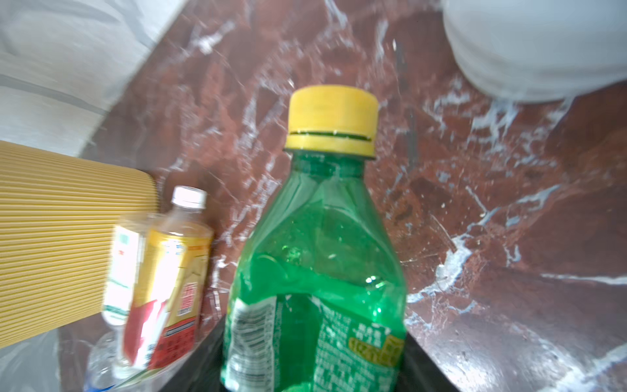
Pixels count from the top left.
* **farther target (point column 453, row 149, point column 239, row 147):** point column 239, row 147
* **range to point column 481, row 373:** 0.146 m
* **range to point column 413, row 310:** 0.167 m
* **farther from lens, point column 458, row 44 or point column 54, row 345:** point column 54, row 345
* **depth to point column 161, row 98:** 0.358 m
